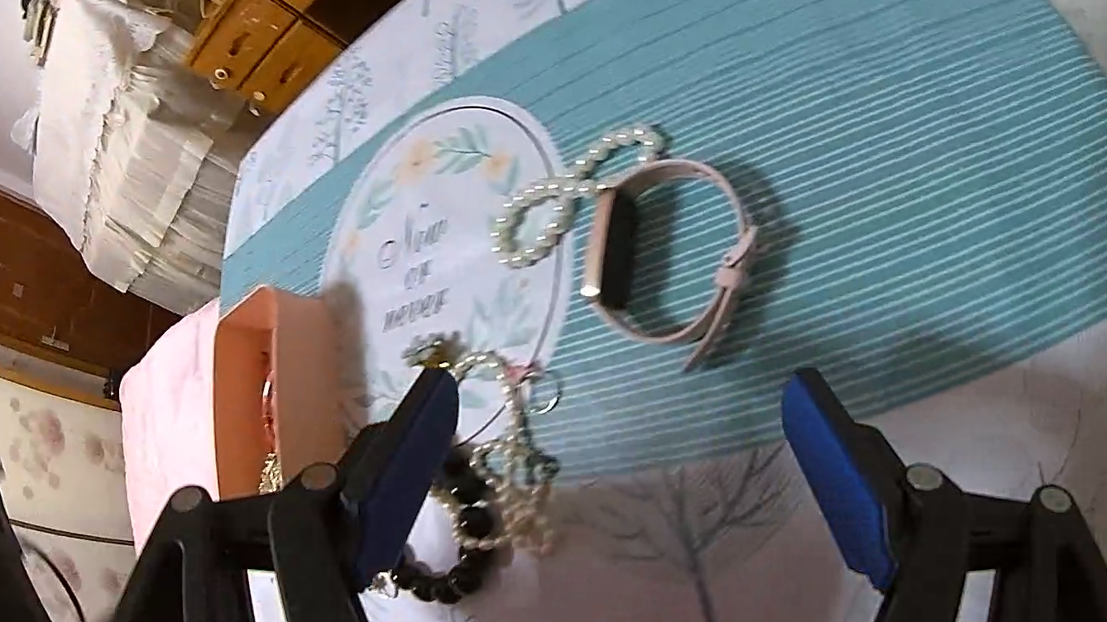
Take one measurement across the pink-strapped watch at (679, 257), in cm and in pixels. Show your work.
True span ≈ 5.9 cm
Edge pixels: (595, 206), (739, 294)
Span in pixels = √((739 − 595)² + (294 − 206)²) = 169 px
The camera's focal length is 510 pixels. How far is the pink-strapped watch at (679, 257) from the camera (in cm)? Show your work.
Depth = focal length × true span / span in pixels = 510 × 5.9 / 169 = 17.8 cm
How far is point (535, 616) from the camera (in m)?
0.166
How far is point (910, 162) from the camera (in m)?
0.154
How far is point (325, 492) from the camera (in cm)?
6.6
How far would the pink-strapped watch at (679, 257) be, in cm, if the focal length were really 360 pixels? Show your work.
Depth = focal length × true span / span in pixels = 360 × 5.9 / 169 = 12.6 cm
